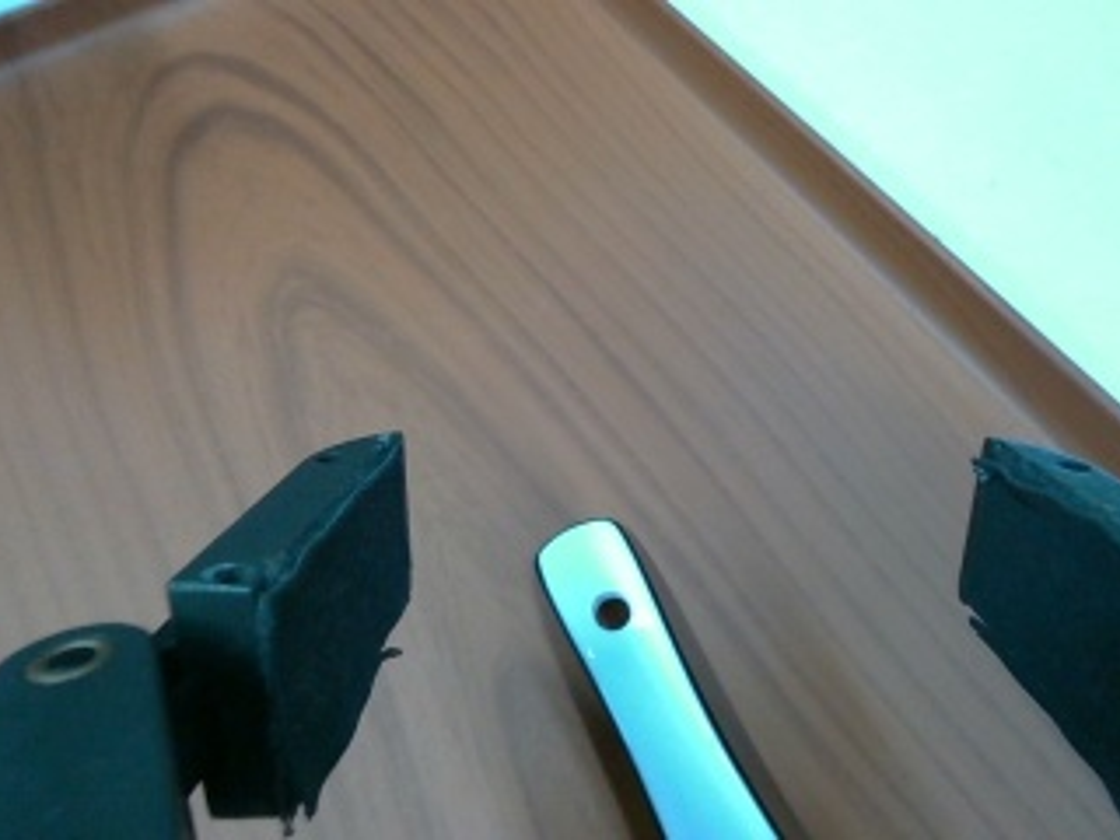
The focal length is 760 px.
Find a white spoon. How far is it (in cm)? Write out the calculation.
Position in the image: (649, 698)
Opposite edges: (610, 715), (688, 675)
Apparent size = √((688 − 610)² + (715 − 675)²) = 88 px
Real size ≈ 1.4 cm
Depth = focal length × real size ÷ apparent size = 760 × 1.4 ÷ 88 = 12.1 cm
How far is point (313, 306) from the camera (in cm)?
17.5
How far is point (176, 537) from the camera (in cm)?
14.9
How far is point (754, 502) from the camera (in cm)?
14.6
